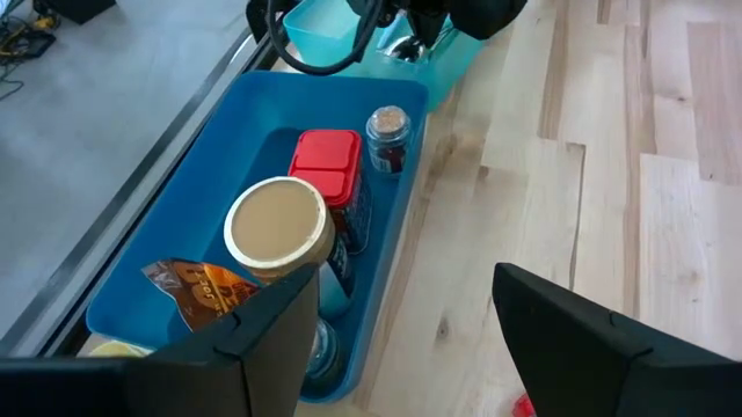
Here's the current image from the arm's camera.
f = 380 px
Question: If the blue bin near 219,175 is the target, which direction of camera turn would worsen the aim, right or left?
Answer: Right.

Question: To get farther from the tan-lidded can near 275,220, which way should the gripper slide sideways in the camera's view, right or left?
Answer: Right.

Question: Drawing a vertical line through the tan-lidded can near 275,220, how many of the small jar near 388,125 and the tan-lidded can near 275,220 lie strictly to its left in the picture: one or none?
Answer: None.

